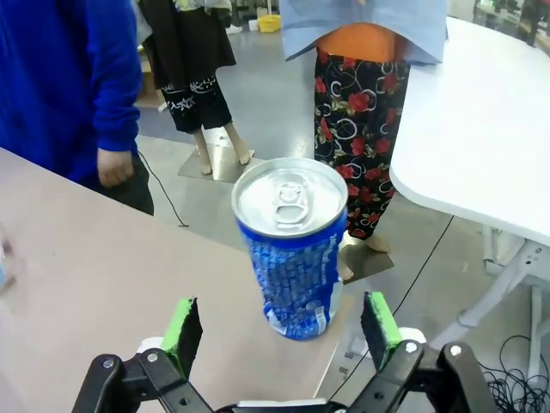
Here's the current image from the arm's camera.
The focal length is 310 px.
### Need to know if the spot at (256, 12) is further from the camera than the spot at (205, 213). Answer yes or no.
yes

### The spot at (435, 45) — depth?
roughly 0.469 metres

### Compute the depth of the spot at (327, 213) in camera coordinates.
roughly 0.131 metres

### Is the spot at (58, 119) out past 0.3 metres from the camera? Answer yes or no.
yes

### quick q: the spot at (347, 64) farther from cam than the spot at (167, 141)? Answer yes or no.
no

